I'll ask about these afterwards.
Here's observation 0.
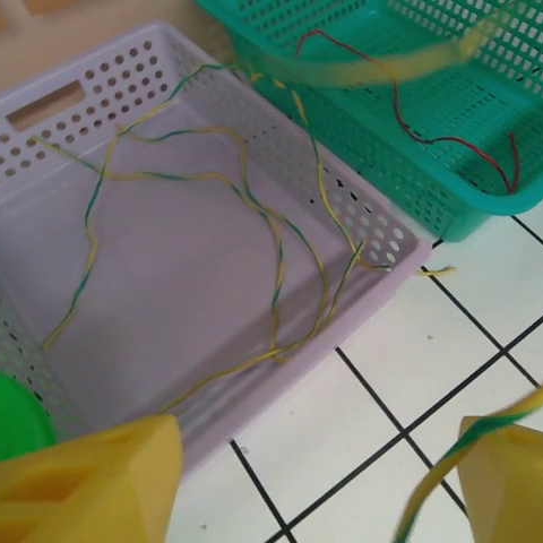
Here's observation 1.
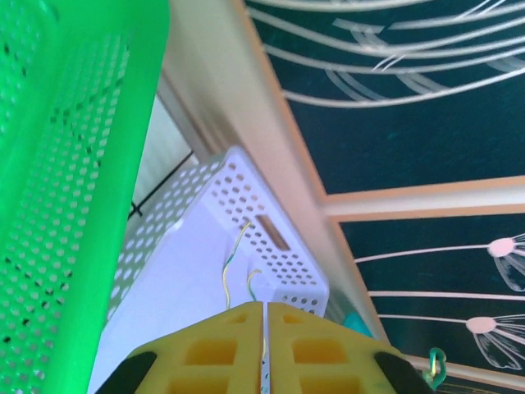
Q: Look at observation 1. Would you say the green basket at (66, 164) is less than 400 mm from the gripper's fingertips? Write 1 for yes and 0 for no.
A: 1
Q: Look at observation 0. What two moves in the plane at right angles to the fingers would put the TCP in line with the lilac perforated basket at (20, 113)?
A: 251 mm left, 27 mm up
